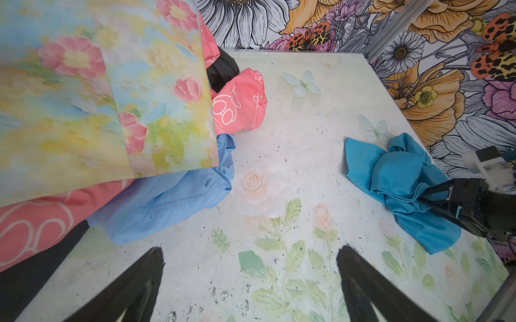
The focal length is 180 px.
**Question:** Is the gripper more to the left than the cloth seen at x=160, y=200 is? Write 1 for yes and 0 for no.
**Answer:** 0

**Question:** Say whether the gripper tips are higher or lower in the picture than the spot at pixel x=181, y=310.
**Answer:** higher

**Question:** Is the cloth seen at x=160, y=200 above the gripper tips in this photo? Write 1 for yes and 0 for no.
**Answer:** 1

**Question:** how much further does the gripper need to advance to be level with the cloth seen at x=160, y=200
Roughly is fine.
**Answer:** 5 in

